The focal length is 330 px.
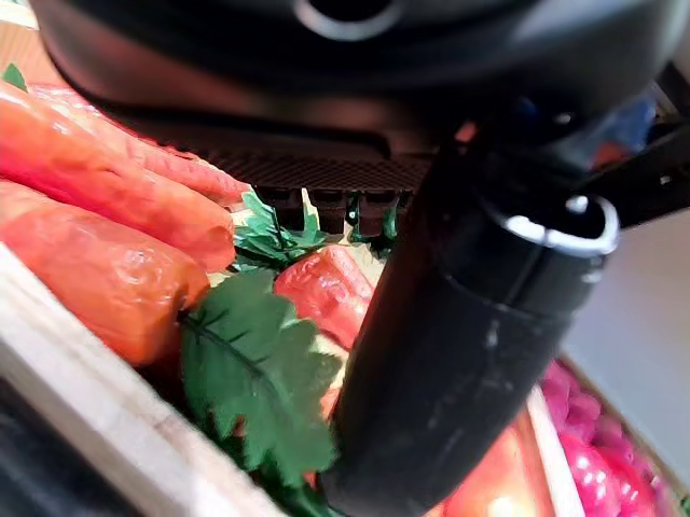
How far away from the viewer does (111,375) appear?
8.0 centimetres

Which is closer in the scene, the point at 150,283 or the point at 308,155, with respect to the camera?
the point at 308,155

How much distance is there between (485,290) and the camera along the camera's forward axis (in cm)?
5.2

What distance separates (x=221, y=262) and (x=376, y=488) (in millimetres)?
125

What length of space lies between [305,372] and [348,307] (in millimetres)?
108

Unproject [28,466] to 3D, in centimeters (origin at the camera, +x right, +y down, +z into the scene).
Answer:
(-7.8, 4.5, 7.4)

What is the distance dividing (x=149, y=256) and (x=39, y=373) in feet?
0.128

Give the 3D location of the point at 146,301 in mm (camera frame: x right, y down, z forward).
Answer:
(-60, 8, 91)

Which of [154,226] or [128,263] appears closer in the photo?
[128,263]

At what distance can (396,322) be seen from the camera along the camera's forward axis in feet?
0.205

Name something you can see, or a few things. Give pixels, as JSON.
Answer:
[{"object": "leaves", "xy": [260, 371]}]

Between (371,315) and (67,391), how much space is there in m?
0.070

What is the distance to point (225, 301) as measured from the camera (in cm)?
10.0

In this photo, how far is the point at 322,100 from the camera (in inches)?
1.79

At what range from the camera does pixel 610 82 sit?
42 mm

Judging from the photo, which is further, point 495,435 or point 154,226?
point 154,226

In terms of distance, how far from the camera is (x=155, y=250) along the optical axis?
10.2 cm

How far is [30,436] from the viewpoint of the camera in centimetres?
7.4
